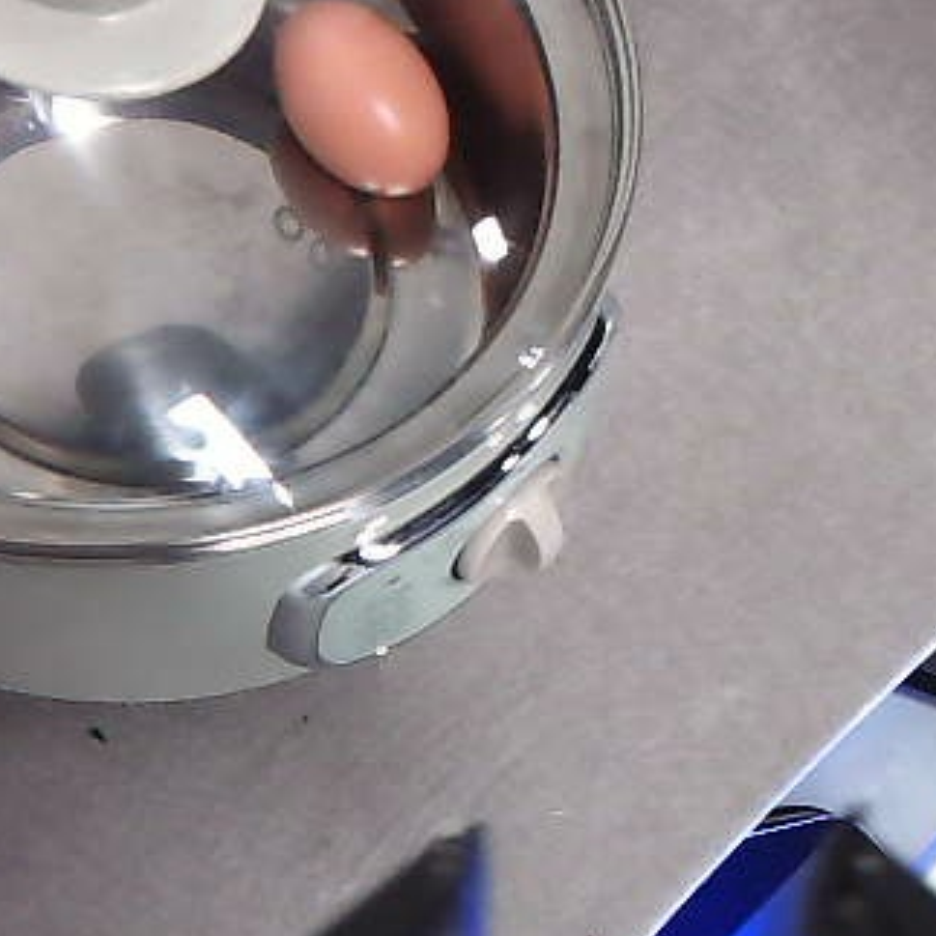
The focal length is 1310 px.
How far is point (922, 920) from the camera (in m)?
0.106
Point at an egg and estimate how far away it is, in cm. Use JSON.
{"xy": [357, 91], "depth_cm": 36.1}
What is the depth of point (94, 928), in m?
0.365
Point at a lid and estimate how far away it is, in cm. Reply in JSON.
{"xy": [24, 317], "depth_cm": 37.0}
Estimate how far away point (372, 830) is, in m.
0.392
